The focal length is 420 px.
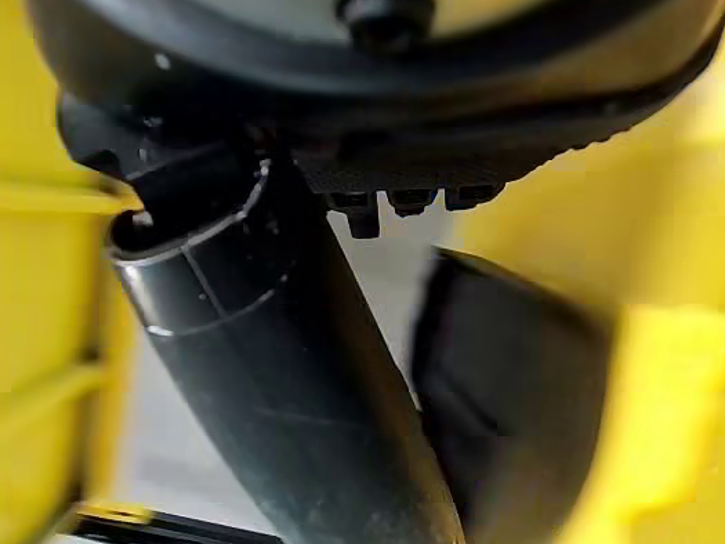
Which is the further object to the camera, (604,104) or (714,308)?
(714,308)

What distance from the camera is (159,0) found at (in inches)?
1.71

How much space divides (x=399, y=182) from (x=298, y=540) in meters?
0.068

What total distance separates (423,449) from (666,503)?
102 mm

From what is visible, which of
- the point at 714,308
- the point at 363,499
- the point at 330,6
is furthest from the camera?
the point at 714,308

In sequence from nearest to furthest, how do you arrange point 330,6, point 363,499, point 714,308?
point 330,6 → point 363,499 → point 714,308

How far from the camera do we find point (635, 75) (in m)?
0.053

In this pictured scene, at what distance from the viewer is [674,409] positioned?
128mm

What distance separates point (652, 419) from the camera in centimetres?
13.5

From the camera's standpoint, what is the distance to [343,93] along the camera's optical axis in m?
0.048

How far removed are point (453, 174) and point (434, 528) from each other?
2.70 inches

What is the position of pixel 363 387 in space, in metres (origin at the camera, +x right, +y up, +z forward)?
(0.000, -0.018, 0.064)

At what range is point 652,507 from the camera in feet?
0.420

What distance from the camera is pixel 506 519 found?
0.164 m

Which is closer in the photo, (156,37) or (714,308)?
(156,37)

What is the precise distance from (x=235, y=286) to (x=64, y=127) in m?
0.033

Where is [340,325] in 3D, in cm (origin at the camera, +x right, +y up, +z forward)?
(-0.3, -0.8, 6.2)

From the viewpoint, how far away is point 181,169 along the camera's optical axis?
5.3 centimetres

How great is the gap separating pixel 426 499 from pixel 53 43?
8.9 cm

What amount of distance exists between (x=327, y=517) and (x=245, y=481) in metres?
0.016

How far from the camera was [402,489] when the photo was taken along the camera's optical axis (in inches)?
2.84

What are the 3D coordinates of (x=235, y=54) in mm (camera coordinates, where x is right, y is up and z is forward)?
(-14, 23, 46)
